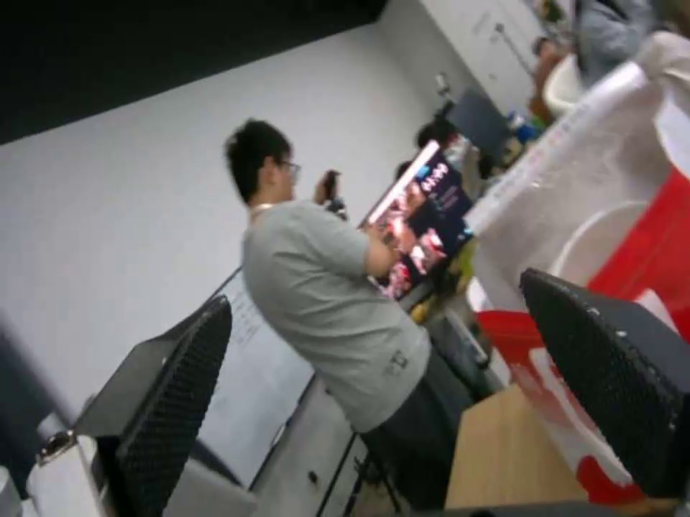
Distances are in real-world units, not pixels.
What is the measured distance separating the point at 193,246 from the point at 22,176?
112.9 centimetres

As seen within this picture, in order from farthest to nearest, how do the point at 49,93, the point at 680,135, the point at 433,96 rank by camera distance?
the point at 433,96 → the point at 49,93 → the point at 680,135

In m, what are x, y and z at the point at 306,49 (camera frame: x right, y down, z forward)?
(-0.515, -2.157, 4.642)

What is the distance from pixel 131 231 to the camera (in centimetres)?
259.2

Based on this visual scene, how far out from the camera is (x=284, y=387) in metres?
2.592

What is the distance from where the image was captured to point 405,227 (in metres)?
1.603

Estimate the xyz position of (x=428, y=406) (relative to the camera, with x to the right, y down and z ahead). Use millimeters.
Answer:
(259, 335, 1083)

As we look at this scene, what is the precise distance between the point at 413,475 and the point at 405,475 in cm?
3.1

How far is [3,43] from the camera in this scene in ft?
7.464

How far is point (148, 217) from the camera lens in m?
2.697

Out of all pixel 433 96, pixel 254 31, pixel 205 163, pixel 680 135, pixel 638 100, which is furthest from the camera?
pixel 433 96

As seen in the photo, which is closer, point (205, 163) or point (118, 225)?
point (118, 225)

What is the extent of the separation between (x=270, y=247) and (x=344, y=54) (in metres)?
4.639

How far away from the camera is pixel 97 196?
100.02 inches

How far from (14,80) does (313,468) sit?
2.944m

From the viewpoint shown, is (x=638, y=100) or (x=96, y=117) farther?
(x=96, y=117)

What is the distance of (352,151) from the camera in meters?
4.411

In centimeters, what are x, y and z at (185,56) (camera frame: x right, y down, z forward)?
(-154.5, -150.7, 332.5)

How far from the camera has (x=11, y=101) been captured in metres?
2.308

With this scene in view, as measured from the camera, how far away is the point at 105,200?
2.562m

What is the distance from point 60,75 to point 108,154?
0.505m

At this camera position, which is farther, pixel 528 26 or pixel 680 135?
pixel 528 26

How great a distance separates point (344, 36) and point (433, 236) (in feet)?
14.616
